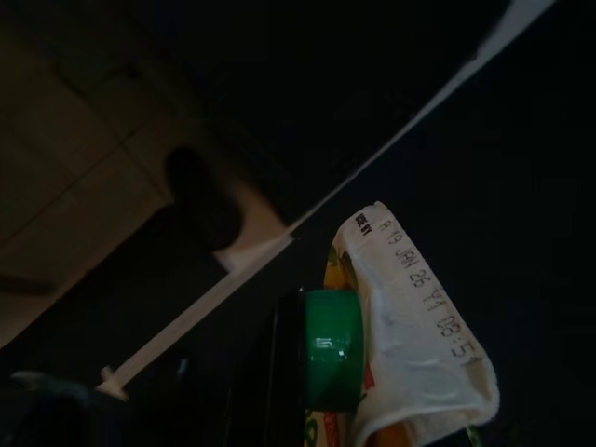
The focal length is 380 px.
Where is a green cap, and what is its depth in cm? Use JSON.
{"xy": [333, 314], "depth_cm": 8.6}
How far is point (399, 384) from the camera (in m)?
0.068
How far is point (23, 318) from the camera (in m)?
0.699
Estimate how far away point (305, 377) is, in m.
0.076
